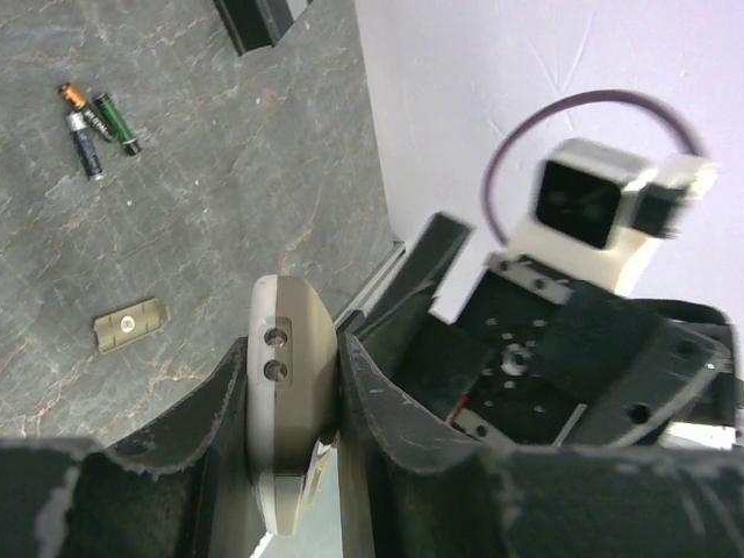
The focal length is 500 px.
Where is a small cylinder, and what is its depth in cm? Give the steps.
Pixel: (77, 122)
Opposite edges: (72, 113), (97, 179)
Size in pixels = sqrt((97 - 72)^2 + (179 - 113)^2) = 71 px
Actual size: about 4.1 cm
Depth = focal length * actual size / size in pixels = 500 * 4.1 / 71 = 28.9 cm
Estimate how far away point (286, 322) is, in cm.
11.7
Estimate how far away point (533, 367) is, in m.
0.239
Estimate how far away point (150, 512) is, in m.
0.049
